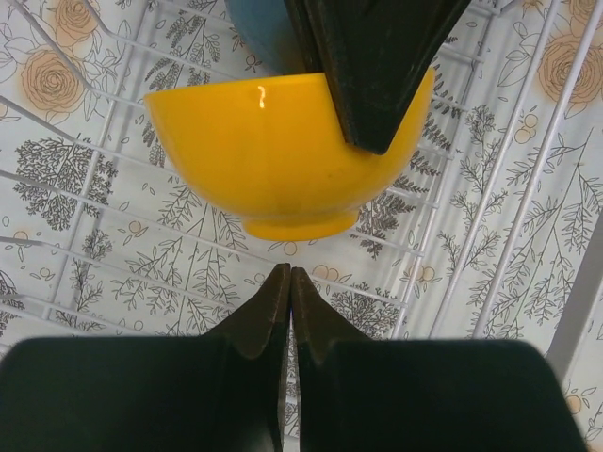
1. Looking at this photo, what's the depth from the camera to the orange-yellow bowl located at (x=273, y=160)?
approximately 10.9 cm
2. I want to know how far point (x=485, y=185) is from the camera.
approximately 22.6 cm
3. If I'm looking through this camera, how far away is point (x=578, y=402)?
approximately 23.6 cm
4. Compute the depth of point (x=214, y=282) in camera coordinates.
approximately 23.0 cm
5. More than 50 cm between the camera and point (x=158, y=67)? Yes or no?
no
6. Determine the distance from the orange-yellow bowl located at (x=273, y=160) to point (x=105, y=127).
approximately 16.3 cm
